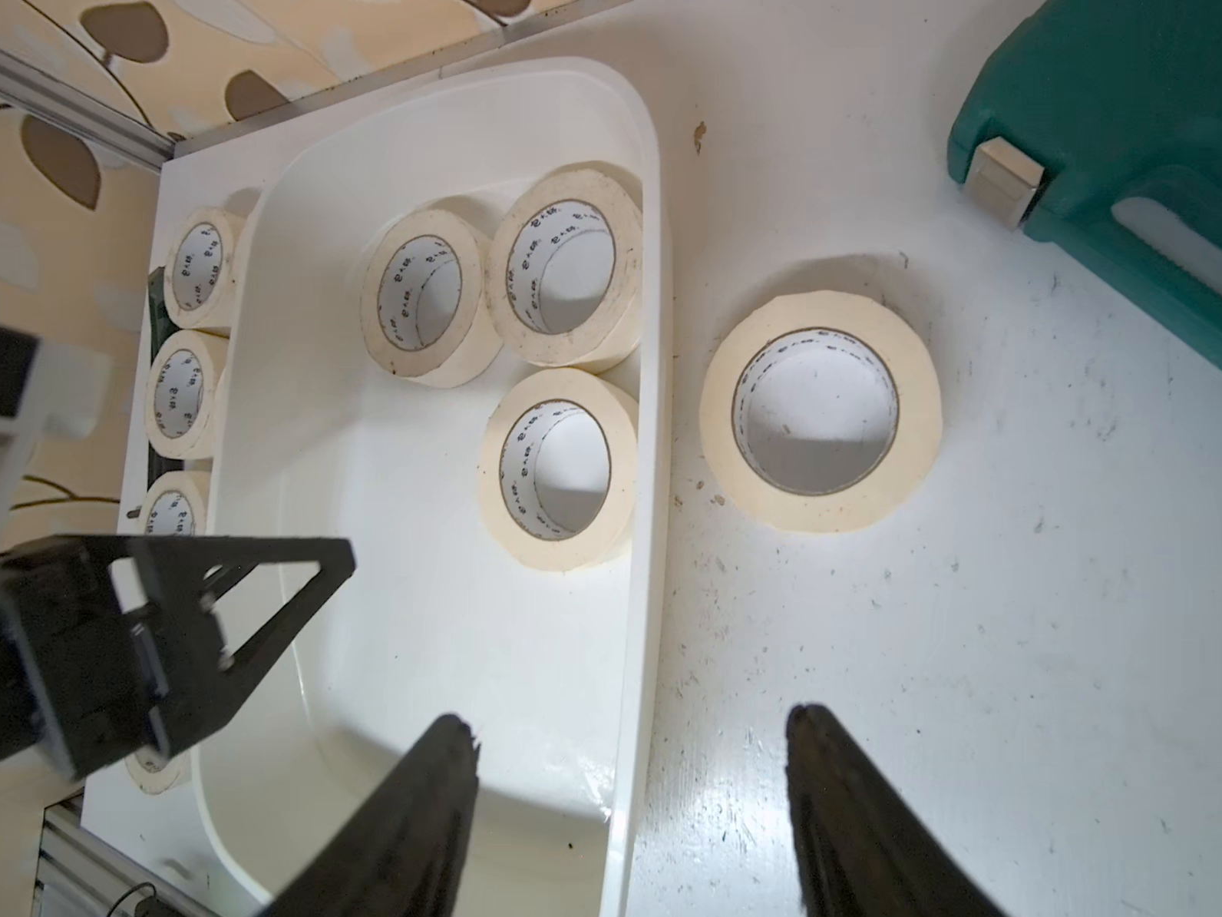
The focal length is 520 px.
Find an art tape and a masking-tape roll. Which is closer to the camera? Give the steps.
Art tape: pixel (203, 266), depth ≈ 52.4 cm
Masking-tape roll: pixel (832, 321), depth ≈ 26.0 cm
Depths: 26.0 < 52.4
Closer: masking-tape roll
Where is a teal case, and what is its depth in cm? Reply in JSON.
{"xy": [1180, 104], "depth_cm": 20.0}
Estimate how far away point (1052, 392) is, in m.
0.251
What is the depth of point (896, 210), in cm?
28.5
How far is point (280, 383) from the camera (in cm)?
41.9
